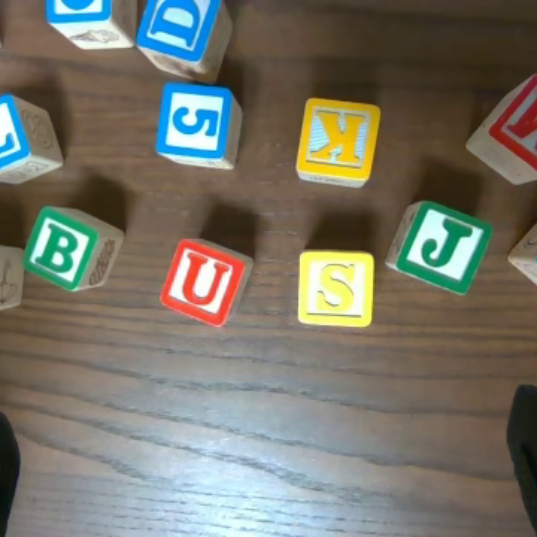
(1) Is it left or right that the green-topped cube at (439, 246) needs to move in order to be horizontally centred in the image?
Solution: left
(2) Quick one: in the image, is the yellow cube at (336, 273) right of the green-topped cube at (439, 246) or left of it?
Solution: left
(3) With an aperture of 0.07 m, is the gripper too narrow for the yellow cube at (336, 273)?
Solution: No
